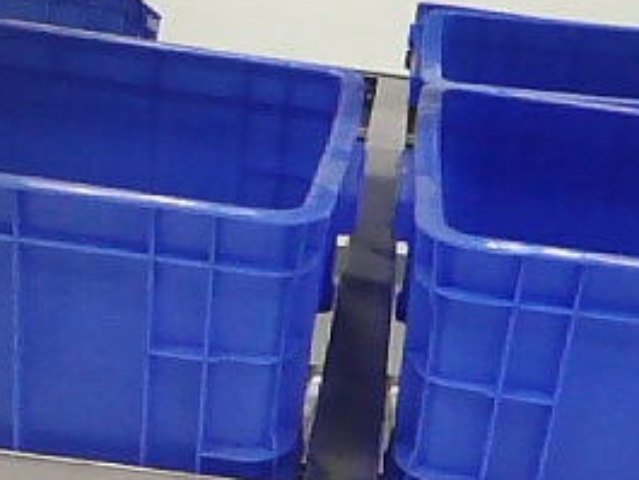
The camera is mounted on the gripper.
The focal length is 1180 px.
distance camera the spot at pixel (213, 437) Roughly 598mm.
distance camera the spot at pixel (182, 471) Roughly 603mm.
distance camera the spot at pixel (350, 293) Roughly 832mm.
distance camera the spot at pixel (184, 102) Roughly 848mm.
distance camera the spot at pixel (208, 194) Roughly 867mm.
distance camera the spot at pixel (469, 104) Roughly 826mm.
